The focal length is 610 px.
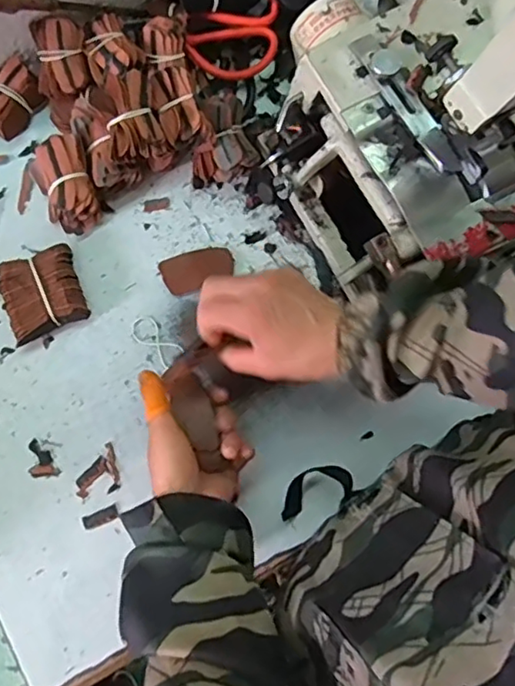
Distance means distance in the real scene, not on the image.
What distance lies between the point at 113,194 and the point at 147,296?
4.30 inches

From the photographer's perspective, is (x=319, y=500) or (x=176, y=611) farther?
(x=319, y=500)

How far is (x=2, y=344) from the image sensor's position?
1.828ft

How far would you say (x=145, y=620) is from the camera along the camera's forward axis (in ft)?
1.369

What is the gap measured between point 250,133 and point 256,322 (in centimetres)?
26.2

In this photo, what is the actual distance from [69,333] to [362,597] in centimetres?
34.7

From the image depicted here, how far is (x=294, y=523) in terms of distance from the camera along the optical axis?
0.556m

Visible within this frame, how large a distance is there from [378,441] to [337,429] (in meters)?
0.038

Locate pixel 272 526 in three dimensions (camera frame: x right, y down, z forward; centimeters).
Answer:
(1.1, 15.9, 55.6)

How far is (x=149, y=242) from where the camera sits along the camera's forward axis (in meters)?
0.590

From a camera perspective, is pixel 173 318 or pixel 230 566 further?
pixel 173 318

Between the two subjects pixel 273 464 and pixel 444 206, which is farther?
pixel 273 464

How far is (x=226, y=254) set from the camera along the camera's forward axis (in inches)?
23.27

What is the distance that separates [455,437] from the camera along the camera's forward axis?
0.456 metres

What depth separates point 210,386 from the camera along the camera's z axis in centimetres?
53.9

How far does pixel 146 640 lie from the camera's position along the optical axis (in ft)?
1.353

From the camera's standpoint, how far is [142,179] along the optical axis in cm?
58.3

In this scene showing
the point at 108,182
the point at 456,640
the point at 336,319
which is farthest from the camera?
the point at 108,182

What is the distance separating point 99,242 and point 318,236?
0.706ft

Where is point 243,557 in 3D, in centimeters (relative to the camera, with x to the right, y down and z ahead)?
(-1.3, 16.9, 50.2)

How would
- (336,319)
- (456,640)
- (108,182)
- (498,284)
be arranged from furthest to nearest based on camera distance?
(108,182) > (336,319) > (498,284) > (456,640)

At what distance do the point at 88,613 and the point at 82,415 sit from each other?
16.9 cm

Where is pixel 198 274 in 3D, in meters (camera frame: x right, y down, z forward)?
(-0.058, -0.068, 0.586)
